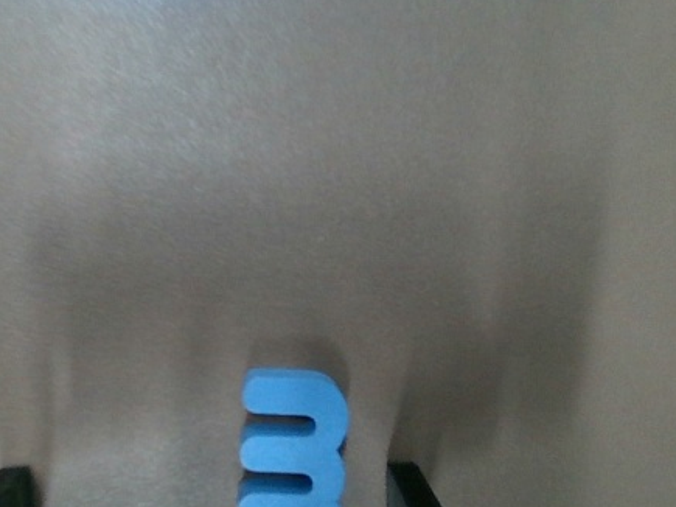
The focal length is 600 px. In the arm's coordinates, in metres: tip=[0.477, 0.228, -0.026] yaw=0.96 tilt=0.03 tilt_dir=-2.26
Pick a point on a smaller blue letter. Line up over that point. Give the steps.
Smaller blue letter: at (297, 458)
Spot straight below the gripper: (211, 473)
Offset right in the image: about 0.022 m
Offset up in the image: about 0.016 m
Image right, in the arm's axes = (cos(yaw), sin(yaw)) = (cos(0.96), sin(0.96)) = (0.574, 0.819)
Image up, in the arm's axes = (-sin(yaw), cos(yaw)) = (-0.819, 0.574)
Move = offset right * image right + offset up * image up = 0.022 * (0.574, 0.819) + 0.016 * (-0.819, 0.574) = (0.000, 0.027) m
Goal = tip + move = (0.477, 0.228) + (0.000, 0.027) = (0.477, 0.255) m
Length of the move = sqrt(0.000^2 + 0.027^2) = 0.027 m
Lined up before moving (within 0.02 m)? 0.027 >= 0.02, so no
